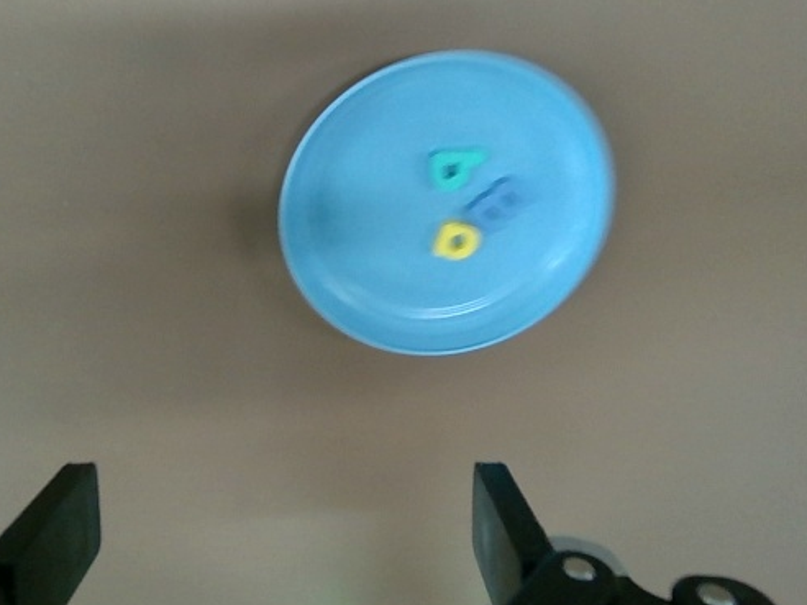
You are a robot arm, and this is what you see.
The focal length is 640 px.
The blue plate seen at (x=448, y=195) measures 198 mm across.
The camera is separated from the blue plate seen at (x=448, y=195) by 391 mm.
